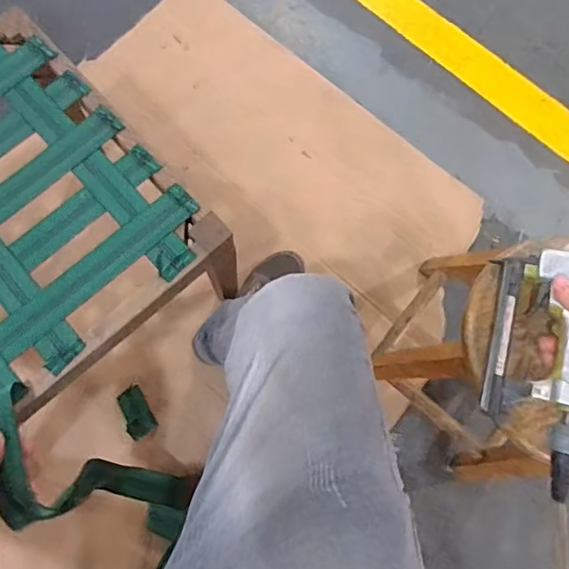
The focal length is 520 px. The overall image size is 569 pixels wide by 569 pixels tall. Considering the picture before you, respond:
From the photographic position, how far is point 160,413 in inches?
39.70

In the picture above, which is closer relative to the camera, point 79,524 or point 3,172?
point 3,172

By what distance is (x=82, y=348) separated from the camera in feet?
1.941

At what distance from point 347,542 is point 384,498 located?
0.049m

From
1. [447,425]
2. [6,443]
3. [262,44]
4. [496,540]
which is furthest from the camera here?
[262,44]

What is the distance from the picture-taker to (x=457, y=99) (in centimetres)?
120.8

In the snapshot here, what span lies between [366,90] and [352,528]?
100.9cm

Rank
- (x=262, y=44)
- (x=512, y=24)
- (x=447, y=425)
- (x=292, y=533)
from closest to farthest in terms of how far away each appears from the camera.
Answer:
(x=292, y=533), (x=447, y=425), (x=262, y=44), (x=512, y=24)

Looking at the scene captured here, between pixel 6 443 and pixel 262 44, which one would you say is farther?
pixel 262 44

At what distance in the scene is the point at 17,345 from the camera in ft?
1.917

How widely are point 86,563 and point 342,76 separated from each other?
3.632 ft

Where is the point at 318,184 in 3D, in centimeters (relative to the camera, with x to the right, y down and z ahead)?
(6.9, -22.1, 112.3)

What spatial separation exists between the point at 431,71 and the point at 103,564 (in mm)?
1211

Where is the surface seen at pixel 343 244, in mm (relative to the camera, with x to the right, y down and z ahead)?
(121, -90, 1112)

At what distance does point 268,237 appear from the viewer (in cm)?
109.5

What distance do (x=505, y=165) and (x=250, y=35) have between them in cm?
65.2

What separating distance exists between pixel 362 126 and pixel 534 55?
504 mm

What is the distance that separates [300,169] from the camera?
111.9cm

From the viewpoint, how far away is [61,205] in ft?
2.041

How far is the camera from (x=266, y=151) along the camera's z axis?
1109mm

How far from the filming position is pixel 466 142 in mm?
1212

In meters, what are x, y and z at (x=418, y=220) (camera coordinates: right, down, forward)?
(0.278, -0.140, 1.116)
